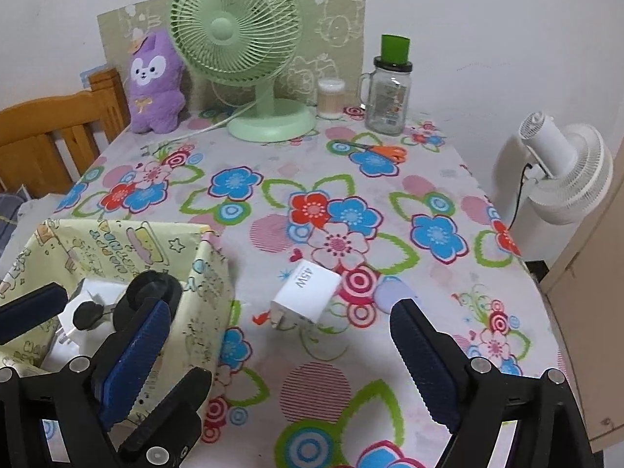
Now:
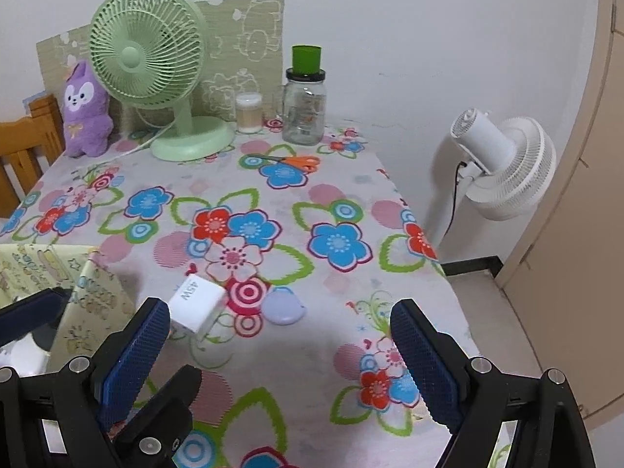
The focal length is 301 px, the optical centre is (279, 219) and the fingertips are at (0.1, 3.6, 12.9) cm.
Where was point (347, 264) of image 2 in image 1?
[448, 257]
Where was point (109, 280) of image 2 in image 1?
[220, 264]
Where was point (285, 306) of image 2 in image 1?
[397, 296]
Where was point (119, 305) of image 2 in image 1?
[224, 293]
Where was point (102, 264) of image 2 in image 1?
[217, 246]
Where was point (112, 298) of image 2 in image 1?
[221, 285]
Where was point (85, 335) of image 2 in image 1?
[200, 329]
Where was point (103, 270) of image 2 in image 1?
[217, 252]
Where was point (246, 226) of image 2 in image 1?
[347, 213]
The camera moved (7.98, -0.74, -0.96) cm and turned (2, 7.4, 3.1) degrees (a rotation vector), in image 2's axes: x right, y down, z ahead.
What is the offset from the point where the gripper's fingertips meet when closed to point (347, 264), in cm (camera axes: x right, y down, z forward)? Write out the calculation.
Same point in image 1: (448, 257)
Lens distortion: too large to triangulate
Estimated depth: about 34.3 cm
Right of the camera: about 8.0 cm
Down from the camera: about 5.2 cm
From the fingertips = (right, down, depth) - fingertips = (8.0, 5.2, 34.3) - (0.1, 3.6, 12.9) = (7.9, 1.6, 21.4) cm
Between the fingers? no
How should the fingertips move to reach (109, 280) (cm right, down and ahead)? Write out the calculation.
Same point in image 1: (220, 264)
Lens distortion: too large to triangulate
Estimated depth: about 24.1 cm
Right of the camera: about -15.6 cm
Down from the camera: about 5.5 cm
From the fingertips = (right, down, depth) - fingertips = (-15.6, 5.5, 24.1) - (0.1, 3.6, 12.9) = (-15.7, 1.9, 11.2) cm
Between the fingers? no
